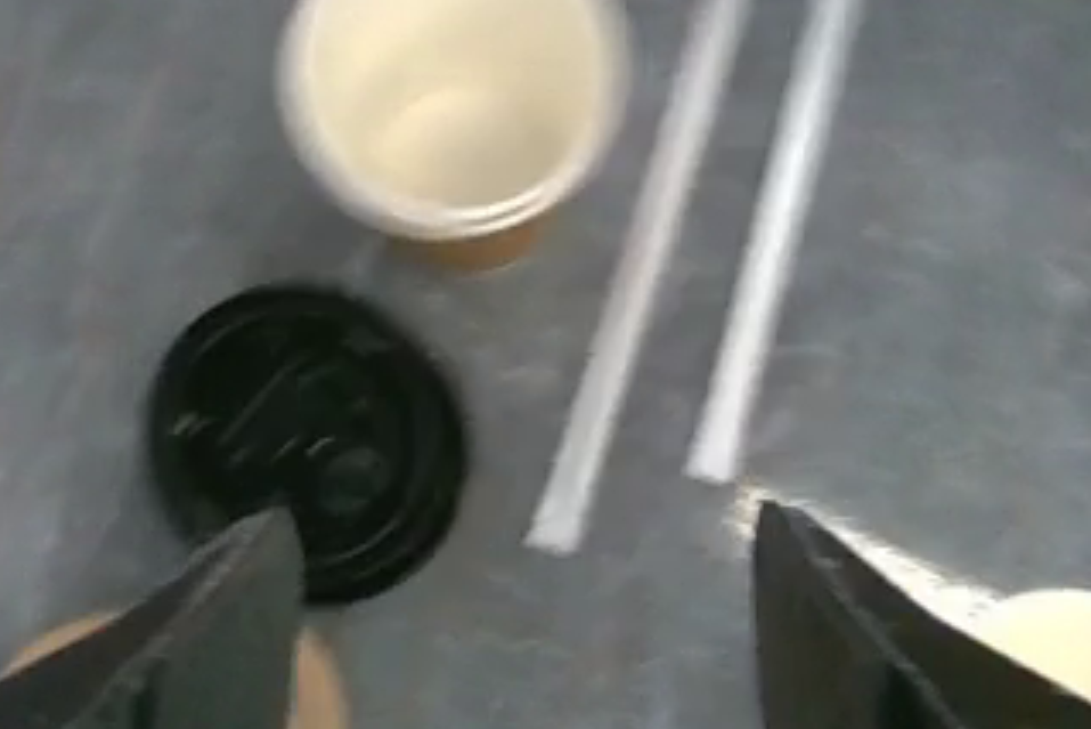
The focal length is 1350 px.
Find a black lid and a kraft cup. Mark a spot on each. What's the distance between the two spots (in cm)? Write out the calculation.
Black lid: pixel (299, 402), depth ≈ 41.8 cm
Kraft cup: pixel (459, 49), depth ≈ 41.3 cm
Gap across the image ≈ 11.9 cm
Depth gap = 41.8 − 41.3 = 0.5 cm
Distance = √(gap across the image² + depth gap²) = √(11.9² + 0.5²) = 11.9 cm
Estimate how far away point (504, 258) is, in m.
0.444
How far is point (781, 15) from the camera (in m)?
0.482
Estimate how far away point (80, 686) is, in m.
0.095
